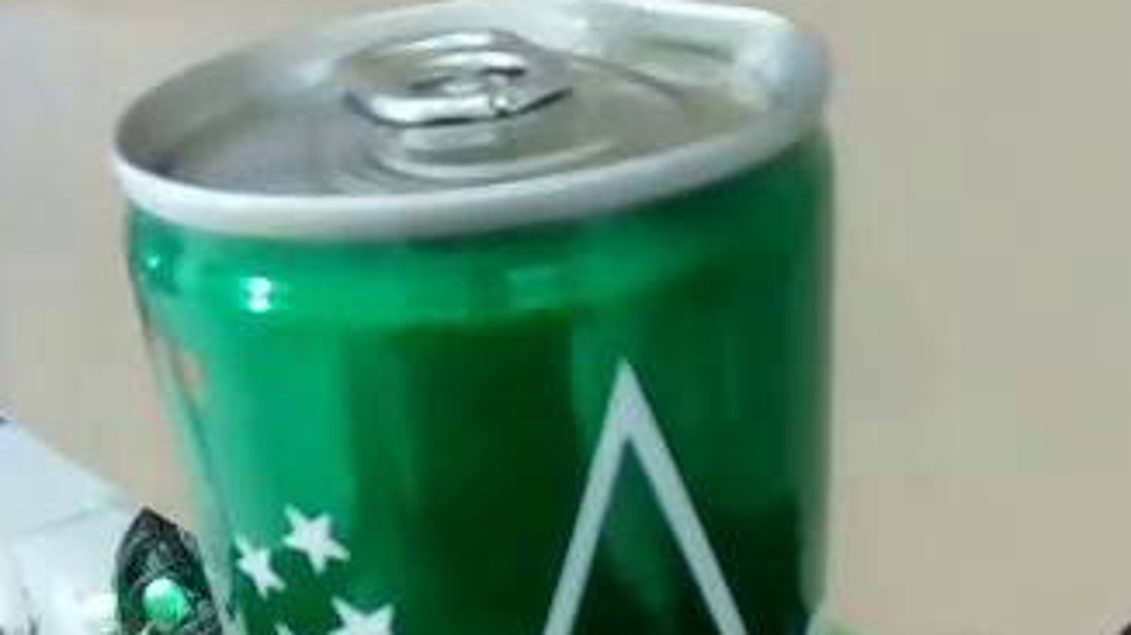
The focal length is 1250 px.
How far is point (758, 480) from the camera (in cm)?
8.7
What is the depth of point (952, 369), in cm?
31.9
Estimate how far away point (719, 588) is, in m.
0.086
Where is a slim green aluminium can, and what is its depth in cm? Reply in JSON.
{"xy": [483, 265], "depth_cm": 7.5}
